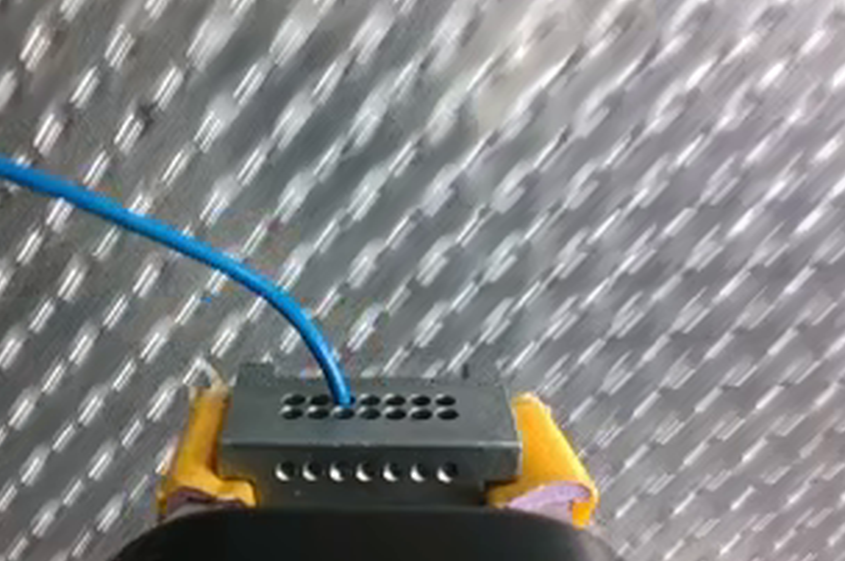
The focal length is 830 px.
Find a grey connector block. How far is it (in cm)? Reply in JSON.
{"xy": [407, 448], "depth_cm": 12.7}
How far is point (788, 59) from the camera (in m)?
0.22
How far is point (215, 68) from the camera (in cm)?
21.0
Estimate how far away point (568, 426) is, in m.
0.27
